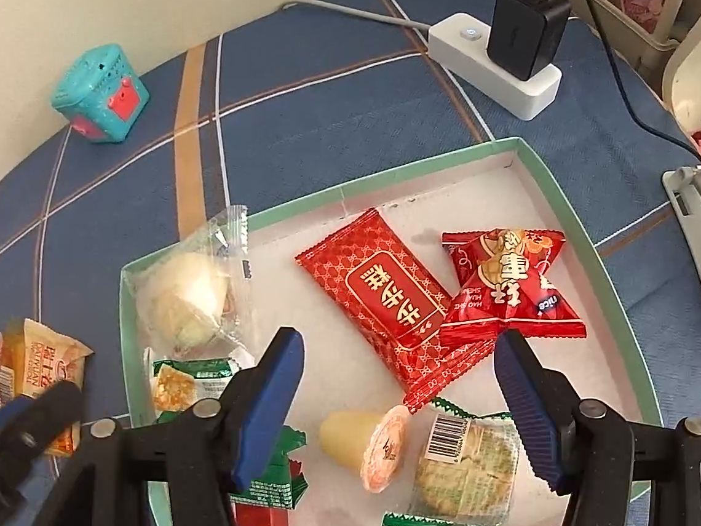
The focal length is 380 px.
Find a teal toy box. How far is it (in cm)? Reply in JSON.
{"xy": [103, 96], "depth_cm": 26.8}
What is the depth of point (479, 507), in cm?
14.8
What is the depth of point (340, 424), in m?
0.167
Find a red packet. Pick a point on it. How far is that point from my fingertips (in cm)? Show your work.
Where the fingertips would meet: pixel (398, 338), depth ≈ 12.9 cm
Red packet: pixel (363, 266), depth ≈ 22.3 cm
Ahead = object depth − fingertip depth = 22.3 − 12.9 = 9.4 cm
Right of the fingertips ≈ -2.0 cm
Down from the fingertips ≈ -1.8 cm
Total distance = √(ahead² + right² + down²) = √(9.4² + (-2.0)² + (-1.8)²) = 9.8 cm
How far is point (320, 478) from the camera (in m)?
0.180
